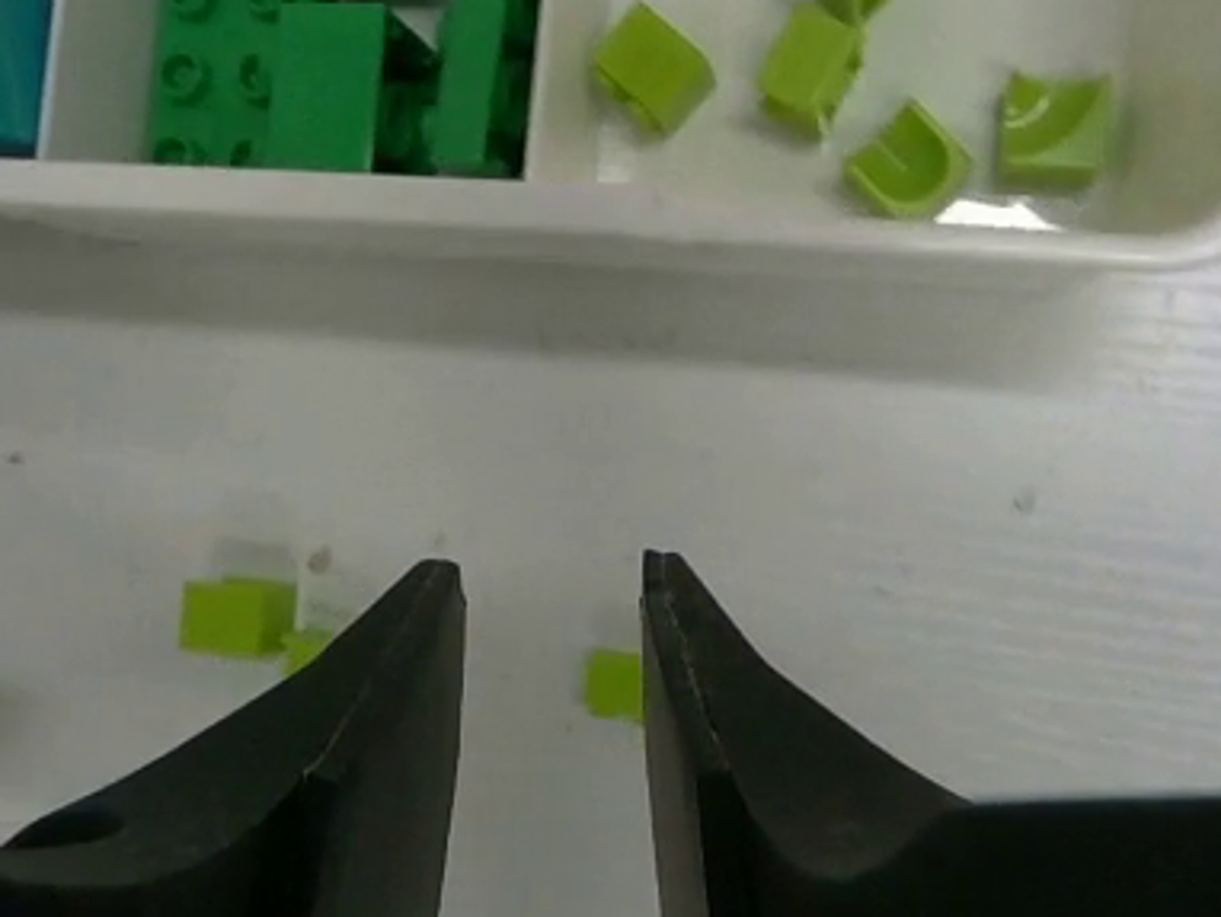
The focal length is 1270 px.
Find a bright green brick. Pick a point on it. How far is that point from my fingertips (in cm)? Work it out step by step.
Where the fingertips would meet: at (549, 585), depth ≈ 14.9 cm
Bright green brick: at (238, 618), depth ≈ 23.4 cm
Ahead = object depth - fingertip depth = 23.4 - 14.9 = 8.5 cm
Right of the fingertips ≈ -6.1 cm
Down from the fingertips ≈ 1.7 cm
Distance = √(ahead² + right² + down²) = √(8.5² + (-6.1)² + 1.7²) = 10.6 cm
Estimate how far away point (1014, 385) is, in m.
0.217
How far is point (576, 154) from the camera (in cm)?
21.4
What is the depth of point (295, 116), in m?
0.207
